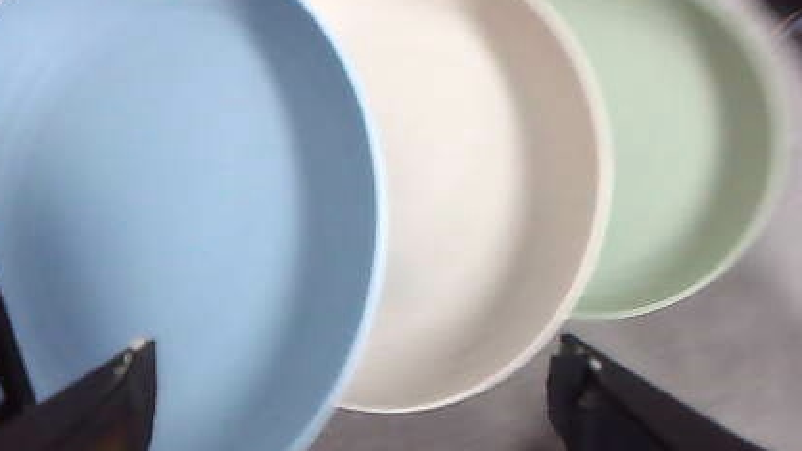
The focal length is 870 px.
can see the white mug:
No
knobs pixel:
No knobs in this image
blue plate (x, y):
(160, 212)
